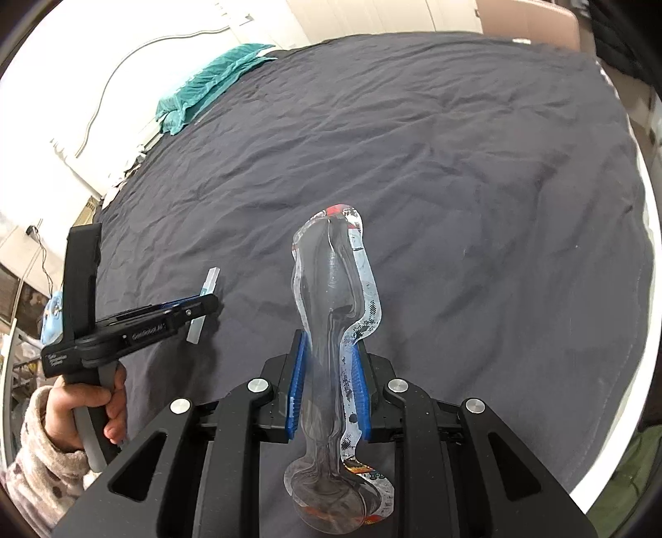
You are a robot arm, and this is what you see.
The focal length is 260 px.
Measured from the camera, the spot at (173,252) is 33.1 cm away.
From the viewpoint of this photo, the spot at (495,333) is 12.1 cm away.
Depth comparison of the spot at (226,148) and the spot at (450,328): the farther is the spot at (226,148).
